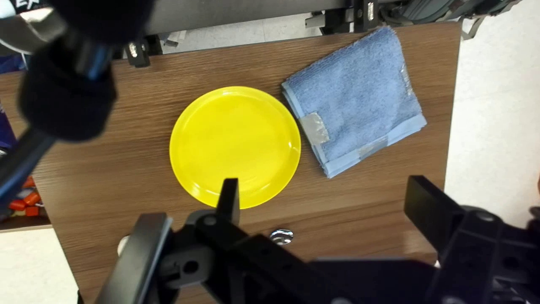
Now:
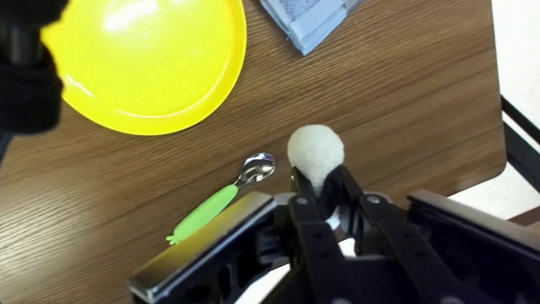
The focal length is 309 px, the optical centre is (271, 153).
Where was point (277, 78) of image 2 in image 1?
[306, 185]
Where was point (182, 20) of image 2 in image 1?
[261, 146]
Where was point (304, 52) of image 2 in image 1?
[328, 177]
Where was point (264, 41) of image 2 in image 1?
[305, 163]
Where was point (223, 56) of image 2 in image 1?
[279, 170]
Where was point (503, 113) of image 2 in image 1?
hidden
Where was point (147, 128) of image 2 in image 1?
hidden
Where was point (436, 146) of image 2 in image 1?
[393, 243]
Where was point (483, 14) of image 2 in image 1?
[439, 173]
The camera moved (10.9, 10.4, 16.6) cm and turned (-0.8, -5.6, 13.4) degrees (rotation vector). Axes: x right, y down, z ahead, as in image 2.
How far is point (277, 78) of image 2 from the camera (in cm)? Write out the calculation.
Same point in image 1: (306, 185)
Lens distortion: small
Corrected for the turn = (306, 185) rotated by (0.8, 5.6, -13.4) degrees = (343, 169)
Parallax in y = 169 - 78 = 91 px
Pixels from centre = 169 - 153 = 16 px
Depth = (focal length × move down - pixels from centre × move ahead) / parallax = (309 × 10.4 - 16 × 16.6) / 91 = (3213.6 - 265.6) / 91 = 2948 / 91 = 32.4 cm
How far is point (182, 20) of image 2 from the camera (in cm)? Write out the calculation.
Same point in image 1: (261, 146)
Lens distortion: small
Corrected for the turn = (261, 146) rotated by (0.8, 5.6, -13.4) degrees = (289, 141)
Parallax in y = 141 - 20 = 121 px
Pixels from centre = 141 - 153 = -12 px
Depth = (focal length × move down - pixels from centre × move ahead) / parallax = (309 × 10.4 - (-12) × 16.6) / 121 = (3213.6 - (-199.2)) / 121 = 3412.8 / 121 = 28.2 cm
